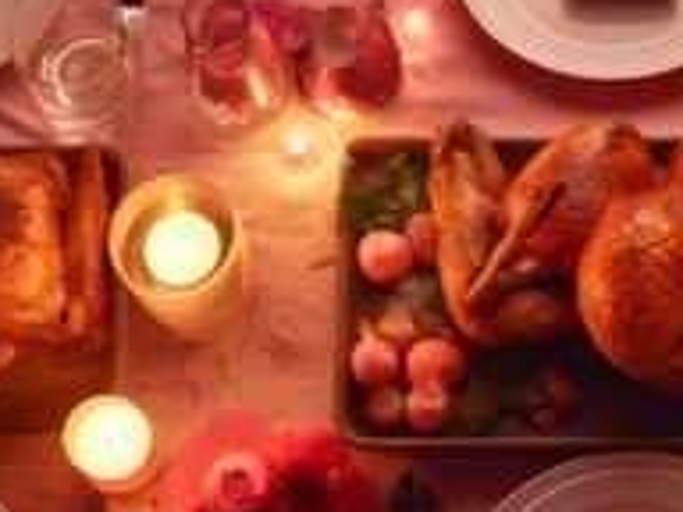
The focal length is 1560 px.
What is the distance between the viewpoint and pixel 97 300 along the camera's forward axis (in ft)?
7.45

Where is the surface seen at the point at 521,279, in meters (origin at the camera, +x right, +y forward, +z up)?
(0.24, 2.08, -0.03)

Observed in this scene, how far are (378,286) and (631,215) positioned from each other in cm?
44

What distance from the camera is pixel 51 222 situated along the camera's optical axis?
7.33 feet

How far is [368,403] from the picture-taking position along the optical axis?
219cm

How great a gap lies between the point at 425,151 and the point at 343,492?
509 mm

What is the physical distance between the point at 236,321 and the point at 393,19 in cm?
53

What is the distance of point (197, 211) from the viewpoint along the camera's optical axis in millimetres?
2273

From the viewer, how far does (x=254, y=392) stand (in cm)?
229

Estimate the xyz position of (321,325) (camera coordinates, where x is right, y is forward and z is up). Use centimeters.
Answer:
(-3, 231, -10)

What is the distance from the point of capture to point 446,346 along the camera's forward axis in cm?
217

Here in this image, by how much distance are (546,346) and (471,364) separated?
11cm

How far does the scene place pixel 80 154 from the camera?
2.32m

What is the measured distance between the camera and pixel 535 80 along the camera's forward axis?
2380 mm

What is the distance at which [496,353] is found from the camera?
2184mm

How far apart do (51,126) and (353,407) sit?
0.66 meters

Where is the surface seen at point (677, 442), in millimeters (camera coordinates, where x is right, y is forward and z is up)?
(451, 2078, -254)

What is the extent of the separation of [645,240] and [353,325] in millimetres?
474

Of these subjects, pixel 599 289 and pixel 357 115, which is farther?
pixel 357 115
